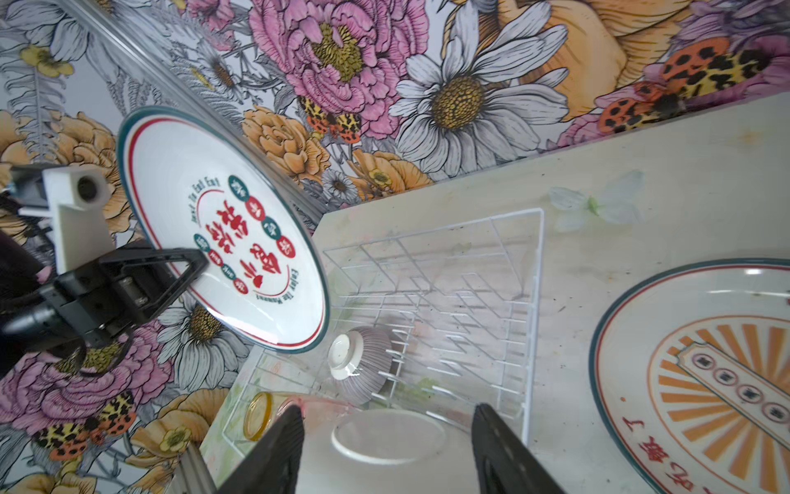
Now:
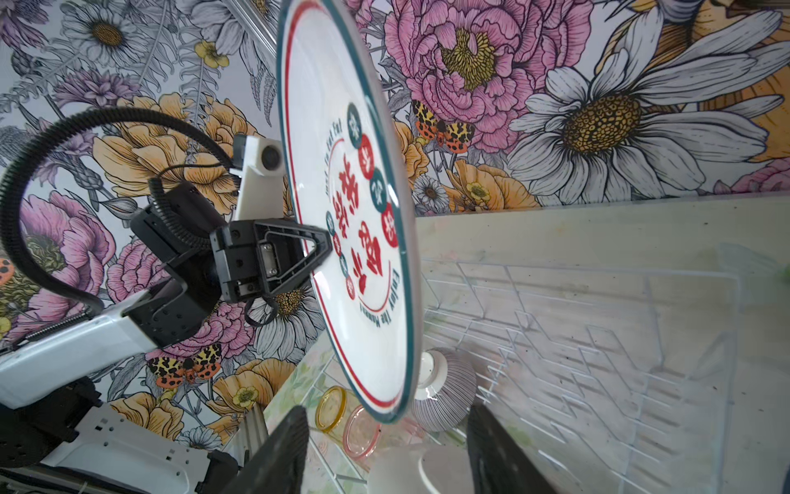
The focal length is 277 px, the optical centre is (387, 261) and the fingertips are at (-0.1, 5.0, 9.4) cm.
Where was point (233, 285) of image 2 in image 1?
[100, 328]
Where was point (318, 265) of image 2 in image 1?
[196, 279]
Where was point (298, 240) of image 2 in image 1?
[163, 264]
